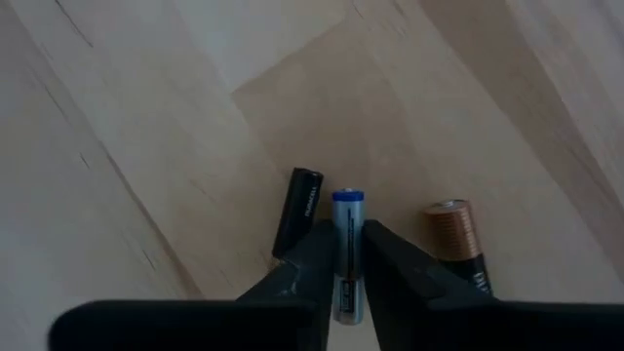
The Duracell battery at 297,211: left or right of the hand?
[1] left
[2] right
1
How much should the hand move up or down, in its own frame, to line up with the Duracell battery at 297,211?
1.5cm up
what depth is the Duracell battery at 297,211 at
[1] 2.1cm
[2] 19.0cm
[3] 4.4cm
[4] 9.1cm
4
